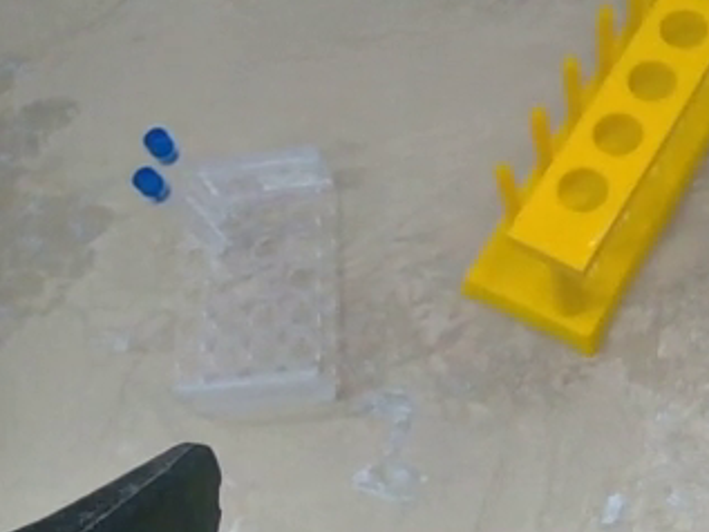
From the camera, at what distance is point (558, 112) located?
54.5 centimetres

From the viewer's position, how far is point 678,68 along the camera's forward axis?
432 millimetres

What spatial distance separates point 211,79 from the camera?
616 mm

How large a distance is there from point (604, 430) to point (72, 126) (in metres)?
0.368

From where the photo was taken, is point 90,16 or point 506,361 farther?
point 90,16

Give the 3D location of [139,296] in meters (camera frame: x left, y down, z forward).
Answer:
(0.115, 0.018, 0.561)

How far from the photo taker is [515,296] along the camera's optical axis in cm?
48.7

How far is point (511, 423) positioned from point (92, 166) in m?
0.296

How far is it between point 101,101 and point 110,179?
5.6 centimetres

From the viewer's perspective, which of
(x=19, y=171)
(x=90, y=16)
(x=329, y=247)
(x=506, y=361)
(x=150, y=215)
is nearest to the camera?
(x=506, y=361)

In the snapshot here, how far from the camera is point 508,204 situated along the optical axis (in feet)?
1.569

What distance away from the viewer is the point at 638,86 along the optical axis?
443 millimetres

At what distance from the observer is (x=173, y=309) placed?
0.551 metres

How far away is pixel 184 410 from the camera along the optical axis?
523 millimetres

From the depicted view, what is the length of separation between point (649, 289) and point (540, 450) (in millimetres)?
102

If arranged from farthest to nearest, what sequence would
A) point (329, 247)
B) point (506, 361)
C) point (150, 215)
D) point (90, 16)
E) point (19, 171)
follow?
point (90, 16) → point (19, 171) → point (150, 215) → point (329, 247) → point (506, 361)

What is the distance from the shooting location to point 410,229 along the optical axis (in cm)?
53.6

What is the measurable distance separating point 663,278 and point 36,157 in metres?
0.375

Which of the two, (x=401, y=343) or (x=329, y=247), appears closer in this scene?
(x=401, y=343)

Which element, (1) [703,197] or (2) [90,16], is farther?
(2) [90,16]

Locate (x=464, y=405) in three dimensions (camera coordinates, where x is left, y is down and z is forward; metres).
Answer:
(-0.056, 0.070, 0.485)

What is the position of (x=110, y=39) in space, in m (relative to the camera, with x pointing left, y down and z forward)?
(0.146, -0.138, 0.648)

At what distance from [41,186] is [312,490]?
10.07 inches
